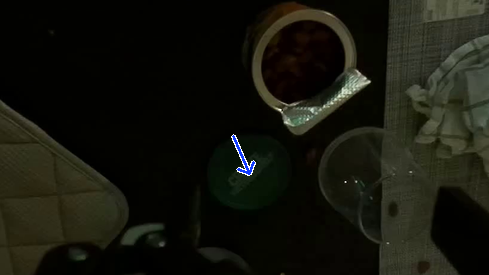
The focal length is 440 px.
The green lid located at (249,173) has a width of 0.09 meters.
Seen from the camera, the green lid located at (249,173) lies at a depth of 0.45 meters.
